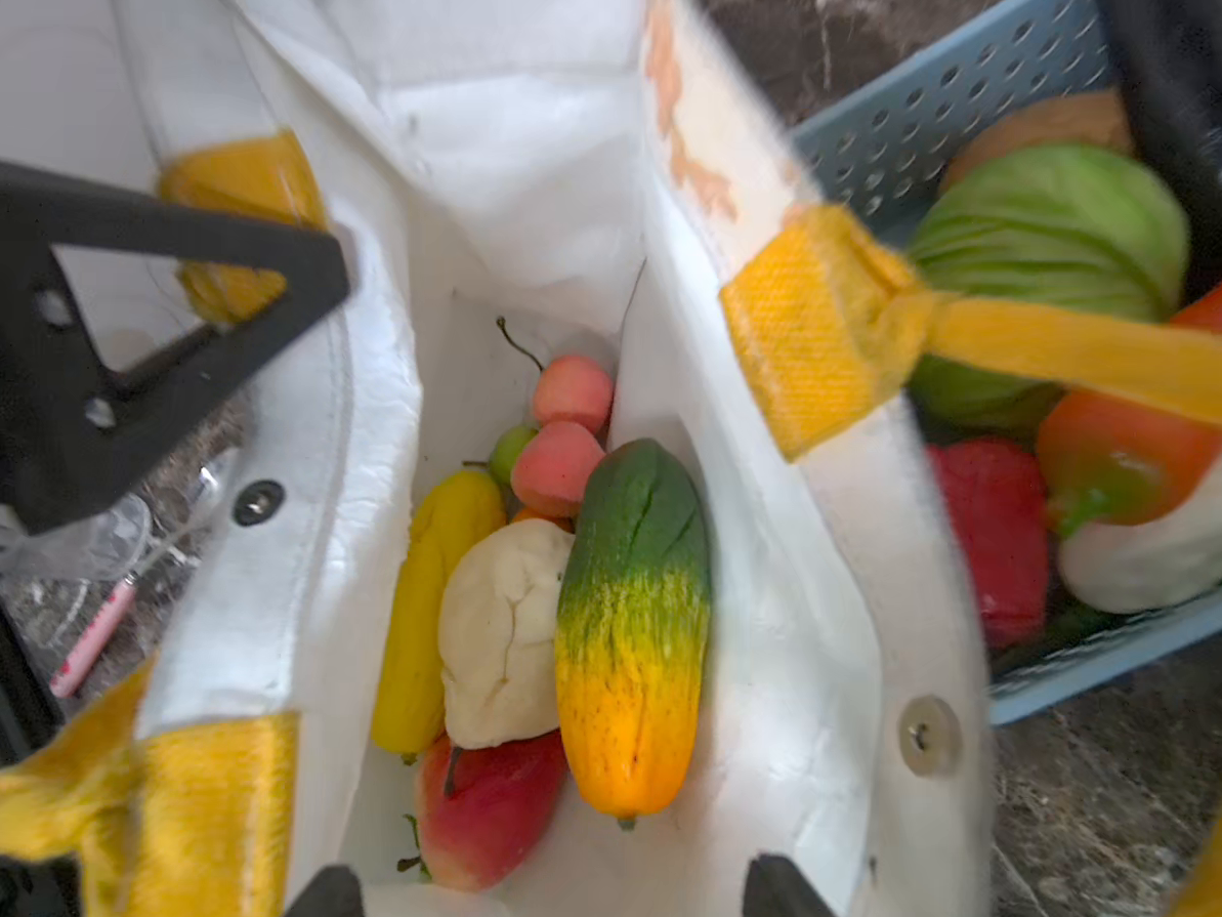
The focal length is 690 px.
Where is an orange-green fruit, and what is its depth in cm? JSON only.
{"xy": [633, 615], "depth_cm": 21.4}
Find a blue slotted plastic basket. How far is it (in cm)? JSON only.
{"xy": [879, 144], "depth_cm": 29.5}
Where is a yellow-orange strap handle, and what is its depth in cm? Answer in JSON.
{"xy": [832, 311], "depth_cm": 13.2}
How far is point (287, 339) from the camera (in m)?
0.170
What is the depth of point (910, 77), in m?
0.270
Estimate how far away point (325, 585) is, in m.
0.157
